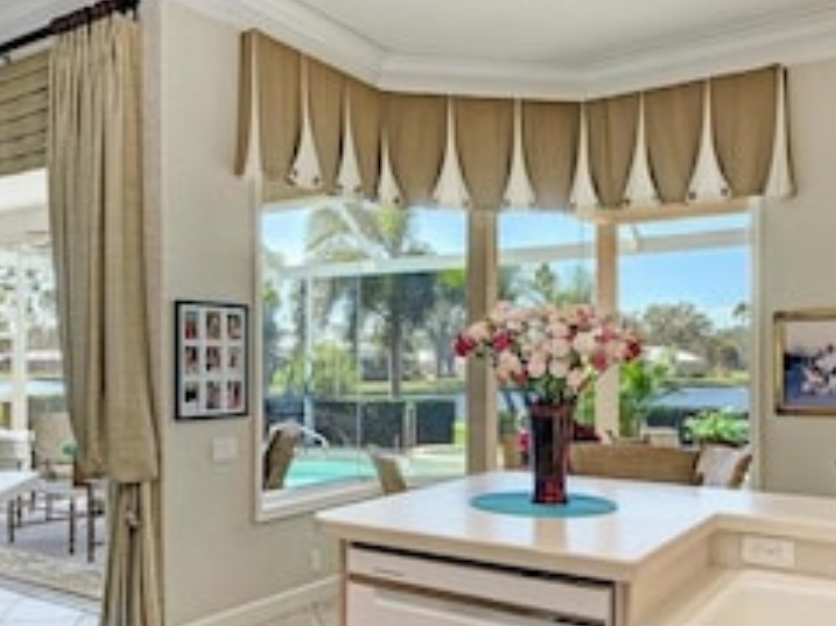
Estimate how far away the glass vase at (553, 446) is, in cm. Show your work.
Endpoints: (550, 400), (554, 506)
True size ≈ 27.1 cm
Size in the image = √((554 - 550)² + (506 - 400)²) = 106 px
Focal length ≈ 840 px
Depth = focal length × true size / size in the image = 840 × 27.1 / 106 = 214.8 cm
